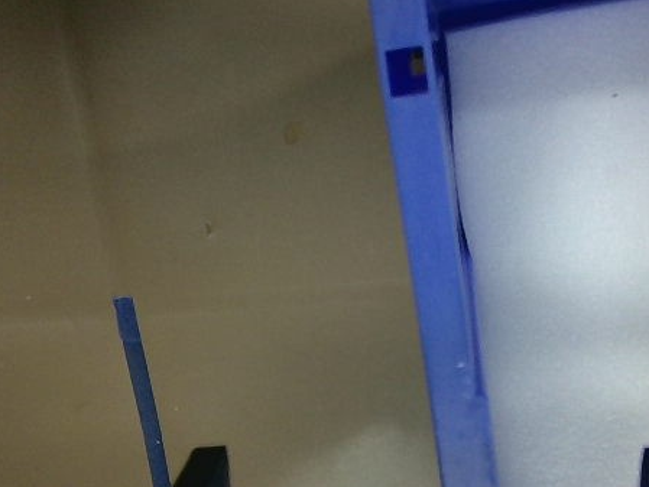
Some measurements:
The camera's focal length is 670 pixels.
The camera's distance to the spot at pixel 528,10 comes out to 24.7 cm.
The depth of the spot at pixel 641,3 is 24.3 cm.
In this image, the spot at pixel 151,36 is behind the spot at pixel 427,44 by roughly 14.6 cm.
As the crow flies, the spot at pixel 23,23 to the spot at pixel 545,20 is 21.7 cm.
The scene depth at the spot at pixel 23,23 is 29.5 cm.
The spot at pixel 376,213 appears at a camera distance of 28.7 cm.
